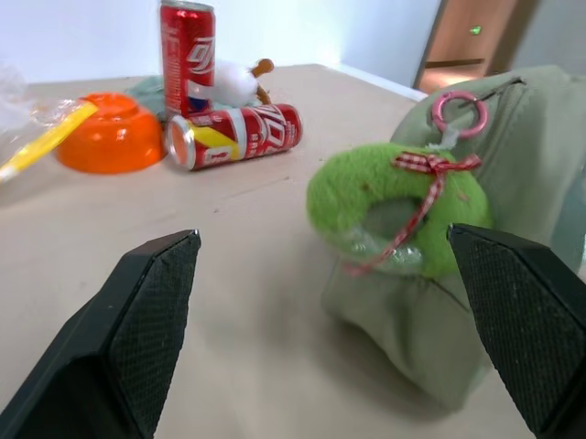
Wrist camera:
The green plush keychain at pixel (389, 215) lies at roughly 6.3 in from the camera.
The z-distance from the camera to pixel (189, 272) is 3.8 in.
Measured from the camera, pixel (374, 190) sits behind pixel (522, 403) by 3.5 in.
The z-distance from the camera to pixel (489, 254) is 3.3 in.
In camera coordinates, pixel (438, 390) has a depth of 7.0 in.
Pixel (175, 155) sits 14.4 in from the camera.
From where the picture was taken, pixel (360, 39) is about 37.1 in away.
